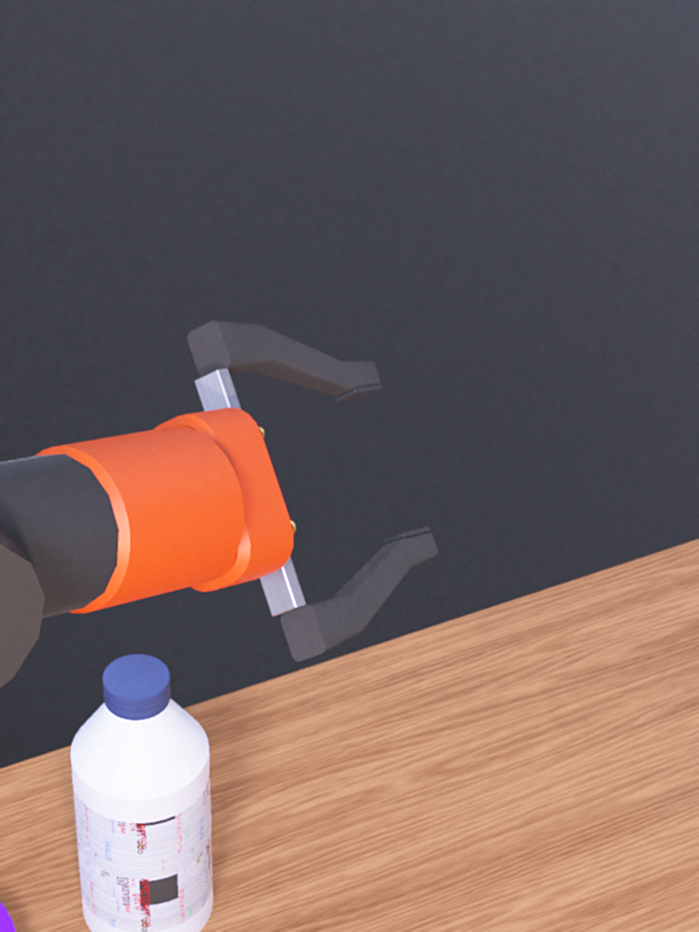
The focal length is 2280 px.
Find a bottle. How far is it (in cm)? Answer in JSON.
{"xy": [143, 806], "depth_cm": 103.4}
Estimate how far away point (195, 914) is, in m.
1.095
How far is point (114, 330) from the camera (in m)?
2.647
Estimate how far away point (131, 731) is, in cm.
102.8
